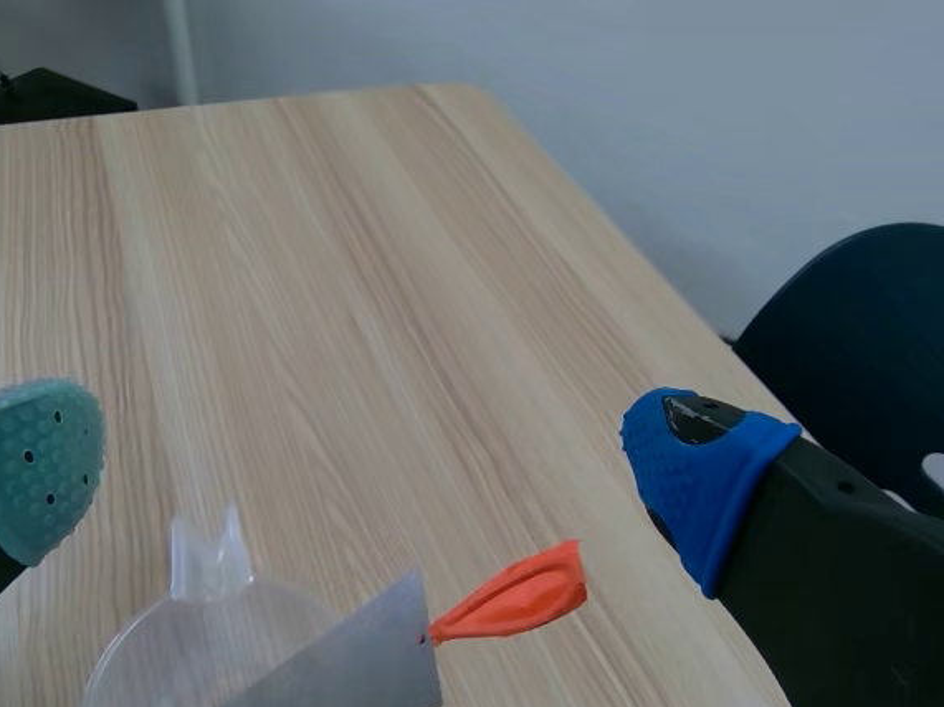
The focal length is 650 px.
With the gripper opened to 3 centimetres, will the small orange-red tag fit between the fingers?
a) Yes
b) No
a
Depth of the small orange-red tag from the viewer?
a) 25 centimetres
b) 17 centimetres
b
